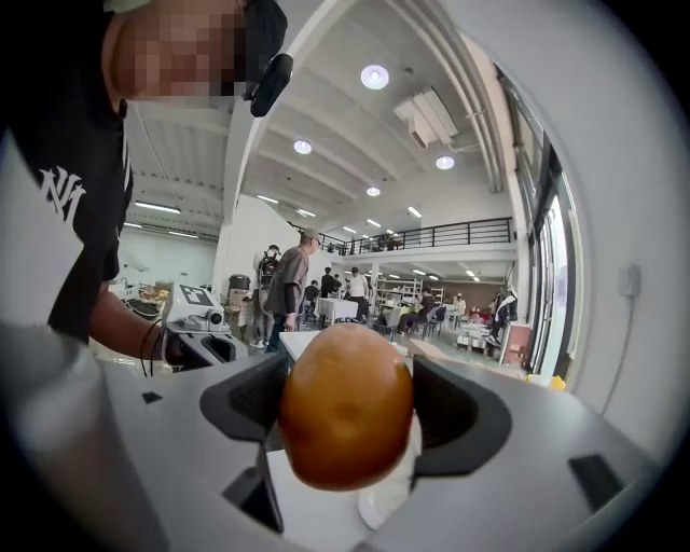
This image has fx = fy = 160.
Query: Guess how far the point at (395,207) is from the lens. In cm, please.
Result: 597.5cm.
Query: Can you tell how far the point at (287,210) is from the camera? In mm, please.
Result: 7188mm.
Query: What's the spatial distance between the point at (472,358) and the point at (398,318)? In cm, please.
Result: 167.5cm.
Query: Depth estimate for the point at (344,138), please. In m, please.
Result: 3.904m.
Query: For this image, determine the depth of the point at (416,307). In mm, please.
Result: 4106mm.
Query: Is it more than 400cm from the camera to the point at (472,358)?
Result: No.
